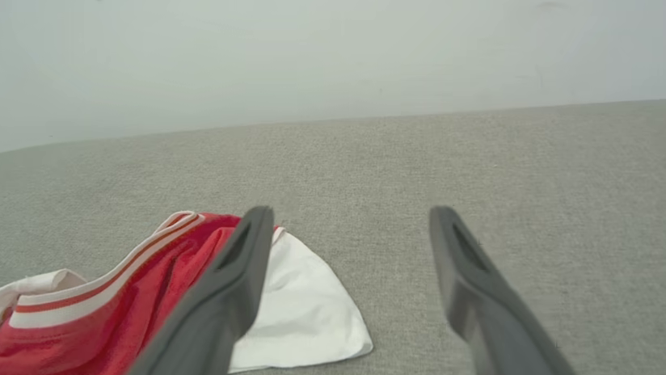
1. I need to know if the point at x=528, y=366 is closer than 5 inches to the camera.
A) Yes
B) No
A)
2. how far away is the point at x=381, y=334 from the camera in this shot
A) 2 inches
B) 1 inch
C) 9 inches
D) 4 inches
C)
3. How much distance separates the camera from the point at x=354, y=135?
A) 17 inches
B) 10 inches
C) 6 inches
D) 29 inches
A)
